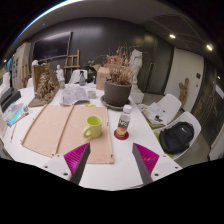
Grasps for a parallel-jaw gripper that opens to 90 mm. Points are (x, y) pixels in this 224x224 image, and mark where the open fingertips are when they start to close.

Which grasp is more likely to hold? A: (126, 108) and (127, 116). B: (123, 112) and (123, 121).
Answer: A

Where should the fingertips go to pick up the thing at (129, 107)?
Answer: [[122, 108], [132, 115]]

